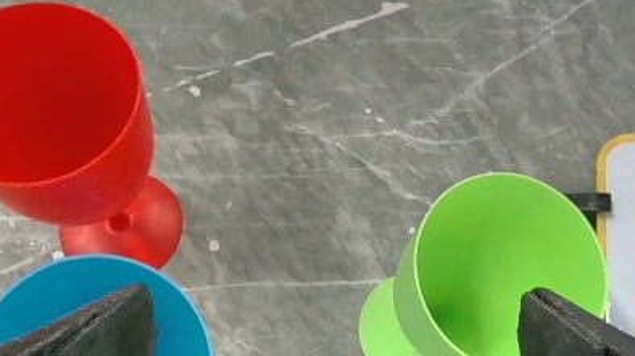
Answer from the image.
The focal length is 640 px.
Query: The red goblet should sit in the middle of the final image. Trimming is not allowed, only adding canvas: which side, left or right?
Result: Left
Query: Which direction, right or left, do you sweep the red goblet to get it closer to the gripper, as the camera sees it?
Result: Right
